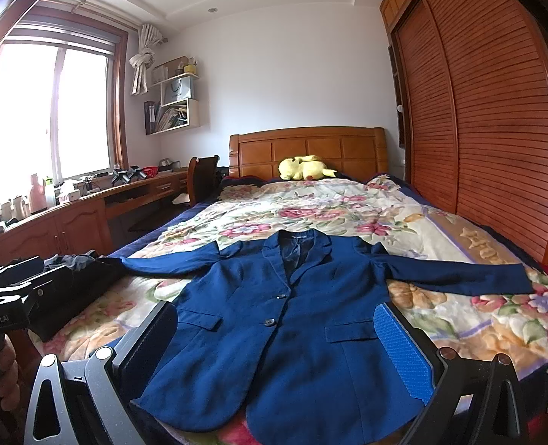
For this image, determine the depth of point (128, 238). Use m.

1.511 meters

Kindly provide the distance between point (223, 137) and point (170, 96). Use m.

0.691 meters

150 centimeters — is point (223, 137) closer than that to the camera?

no

